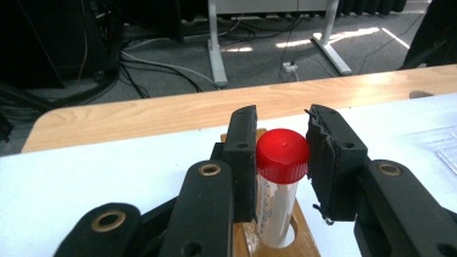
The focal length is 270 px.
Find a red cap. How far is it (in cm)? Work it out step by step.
Position in the image: (282, 146)
Edge pixels: (282, 129), (282, 183)
Span in pixels = 183 - 129 = 54 px
True span ≈ 2.0 cm
Depth = focal length × true span / span in pixels = 270 × 2.0 / 54 = 10.0 cm
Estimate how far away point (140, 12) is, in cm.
160.3
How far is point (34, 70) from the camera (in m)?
1.066
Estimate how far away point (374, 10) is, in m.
2.267
